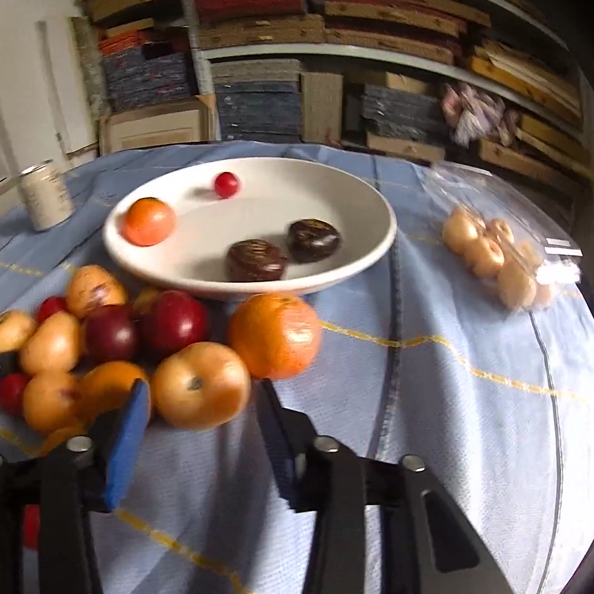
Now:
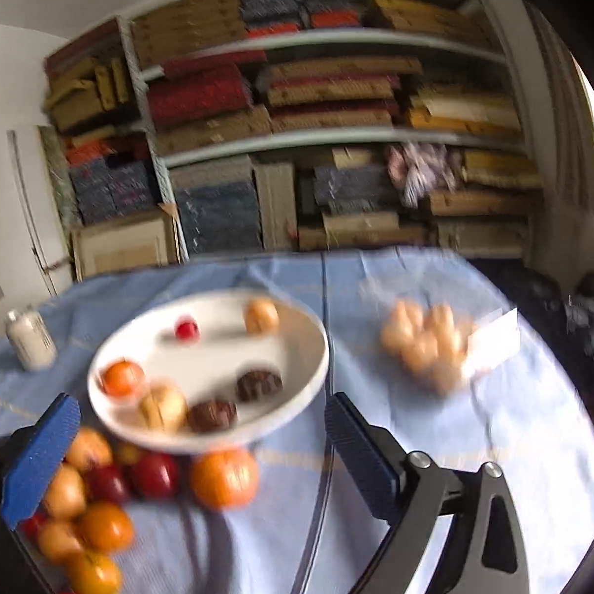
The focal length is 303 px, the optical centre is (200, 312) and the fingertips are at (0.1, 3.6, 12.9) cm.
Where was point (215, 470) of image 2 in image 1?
[262, 314]
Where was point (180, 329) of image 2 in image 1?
[219, 182]
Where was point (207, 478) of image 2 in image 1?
[254, 323]
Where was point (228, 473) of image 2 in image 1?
[281, 318]
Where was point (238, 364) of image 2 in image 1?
[287, 220]
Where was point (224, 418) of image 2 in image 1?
[272, 262]
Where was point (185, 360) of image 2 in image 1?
[224, 212]
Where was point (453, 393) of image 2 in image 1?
[518, 312]
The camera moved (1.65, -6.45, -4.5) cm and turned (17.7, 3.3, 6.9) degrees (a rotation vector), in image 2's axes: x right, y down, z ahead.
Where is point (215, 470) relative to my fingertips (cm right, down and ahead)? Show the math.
Match in image 1: (262, 314)
Lens distortion: too large to triangulate
Estimated depth ≈ 18.0 cm
Right of the camera ≈ 1.0 cm
Down from the camera ≈ 10.5 cm
Offset = (right, down, depth) - fingertips = (1.0, 10.5, 18.0) - (0.1, 3.6, 12.9) = (0.9, 6.9, 5.1) cm
Is that point where the fingertips would close? no
